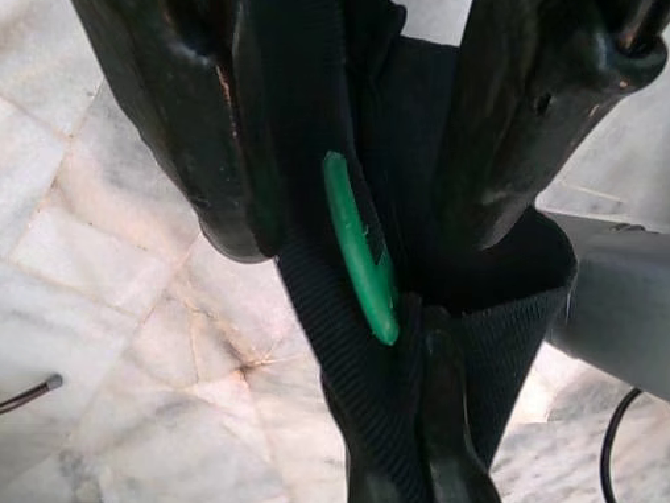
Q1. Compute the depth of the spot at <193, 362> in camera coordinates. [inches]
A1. Close to 38.9 inches.

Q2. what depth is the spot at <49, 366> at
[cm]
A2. Estimated at 97.9 centimeters.

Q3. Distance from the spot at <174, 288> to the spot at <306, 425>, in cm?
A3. Roughly 40.6 centimeters in a straight line.

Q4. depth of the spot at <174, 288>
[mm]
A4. Looks like 914 millimeters.

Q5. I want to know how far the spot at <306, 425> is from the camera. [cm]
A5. Around 107.8 centimeters.

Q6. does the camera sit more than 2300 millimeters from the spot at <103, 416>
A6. No.

